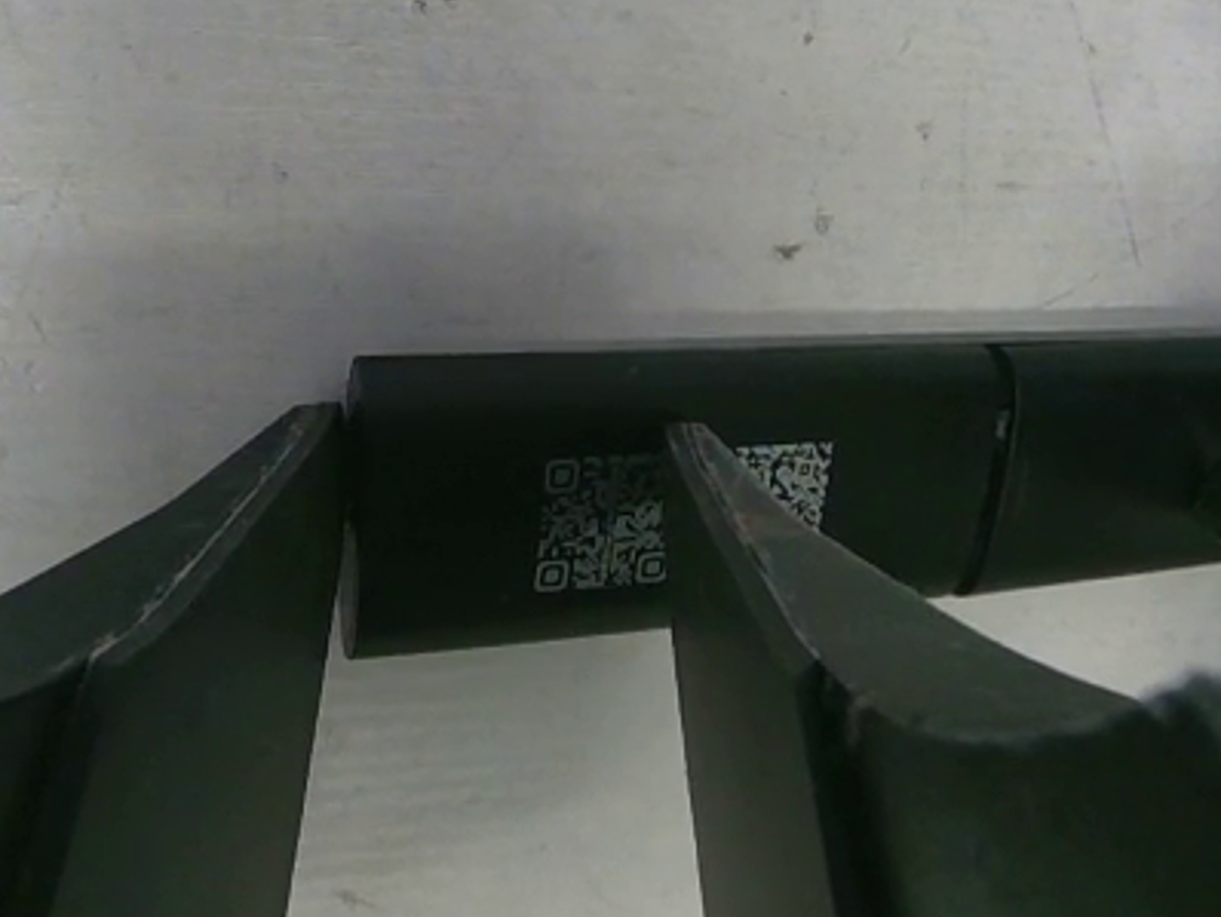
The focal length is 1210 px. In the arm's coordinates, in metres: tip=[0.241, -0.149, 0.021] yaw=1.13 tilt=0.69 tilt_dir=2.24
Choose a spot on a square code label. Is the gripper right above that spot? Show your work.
Square code label: at (605, 522)
Going straight down, the gripper lands at: (502, 444)
Error right in the image ≈ 0.011 m
Error up in the image ≈ -0.009 m
Image right, in the arm's axes = (cos(yaw), sin(yaw)) = (cos(1.13), sin(1.13)) = (0.427, 0.904)
Image up, in the arm's axes = (-sin(yaw), cos(yaw)) = (-0.904, 0.427)
Move = error right × image right + error up × image up = 0.011 × (0.427, 0.904) + (-0.009) × (-0.904, 0.427) = (0.013, 0.006) m
Goal = tip + move = (0.241, -0.149) + (0.013, 0.006) = (0.254, -0.143) m
Distance to move = √(0.013² + 0.006²) = 0.014 m
Lined up (within 0.02 m)? 0.014 < 0.02, so yes
